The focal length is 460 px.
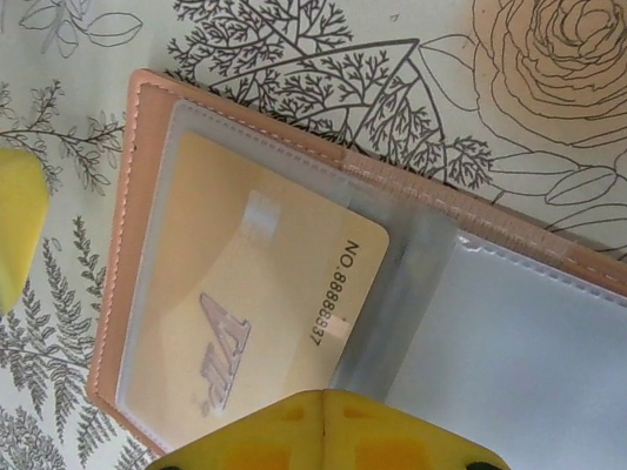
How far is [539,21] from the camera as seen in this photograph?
0.249 ft

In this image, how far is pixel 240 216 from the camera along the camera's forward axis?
0.351 ft

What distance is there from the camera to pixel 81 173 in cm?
13.7

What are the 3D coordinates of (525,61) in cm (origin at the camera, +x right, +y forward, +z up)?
(3.6, 7.8, 3.0)

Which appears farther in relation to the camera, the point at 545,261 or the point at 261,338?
the point at 261,338

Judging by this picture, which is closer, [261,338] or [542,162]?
[542,162]

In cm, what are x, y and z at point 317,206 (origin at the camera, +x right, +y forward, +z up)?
(0.1, 9.7, 0.6)

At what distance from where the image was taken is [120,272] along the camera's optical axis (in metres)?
0.131

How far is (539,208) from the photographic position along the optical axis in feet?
0.265

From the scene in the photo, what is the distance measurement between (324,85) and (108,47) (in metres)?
0.065

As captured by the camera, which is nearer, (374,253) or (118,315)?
(374,253)

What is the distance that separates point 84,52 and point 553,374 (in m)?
0.139

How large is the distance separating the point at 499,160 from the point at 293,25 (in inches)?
2.00

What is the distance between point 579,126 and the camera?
2.99 inches

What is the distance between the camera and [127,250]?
12.9cm

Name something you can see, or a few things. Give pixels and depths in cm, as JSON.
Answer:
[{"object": "card holder", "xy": [549, 344], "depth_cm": 8.1}]

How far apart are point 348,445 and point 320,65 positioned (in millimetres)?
72

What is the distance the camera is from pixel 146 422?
0.458 feet
